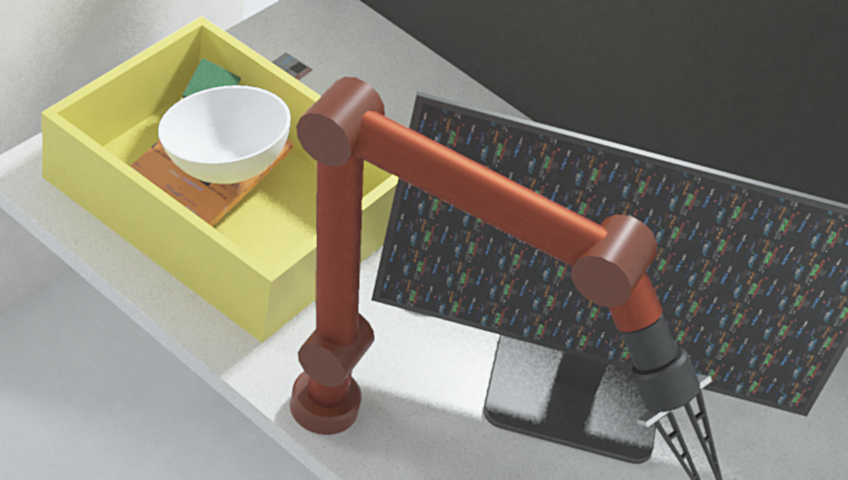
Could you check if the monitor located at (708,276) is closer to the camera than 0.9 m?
Nope.

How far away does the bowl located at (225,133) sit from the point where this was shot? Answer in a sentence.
Measured from the camera, the bowl located at (225,133) is 2.13 m away.

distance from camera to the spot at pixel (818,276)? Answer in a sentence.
The spot at pixel (818,276) appears at a camera distance of 1.79 m.

